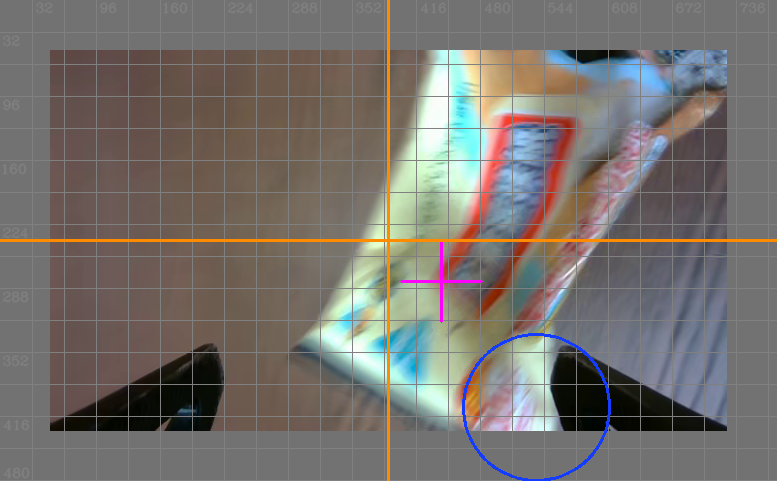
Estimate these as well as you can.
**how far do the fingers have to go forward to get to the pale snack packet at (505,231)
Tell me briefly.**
About 0.072 m.

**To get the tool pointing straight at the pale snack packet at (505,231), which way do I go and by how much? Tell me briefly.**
The offset is 0.054 m to the right and 0.009 m up.

